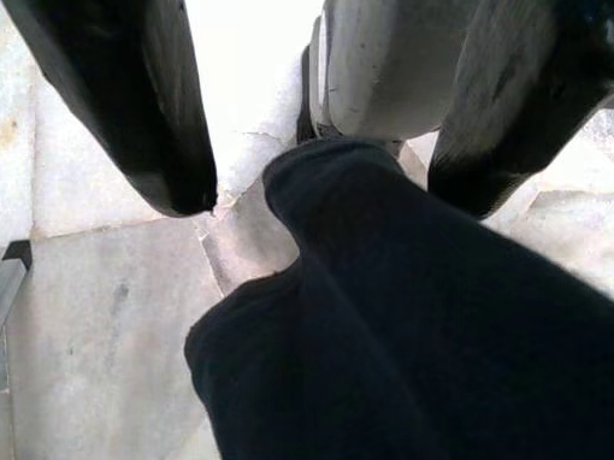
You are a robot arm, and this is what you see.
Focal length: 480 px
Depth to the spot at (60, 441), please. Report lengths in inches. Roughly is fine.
about 23 in

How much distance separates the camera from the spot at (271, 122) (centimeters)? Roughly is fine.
about 61 cm

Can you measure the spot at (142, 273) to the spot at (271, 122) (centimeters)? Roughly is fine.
about 24 cm

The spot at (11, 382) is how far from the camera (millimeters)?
about 570 mm

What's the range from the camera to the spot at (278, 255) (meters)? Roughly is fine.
about 0.61 m

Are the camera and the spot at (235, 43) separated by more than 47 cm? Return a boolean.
true

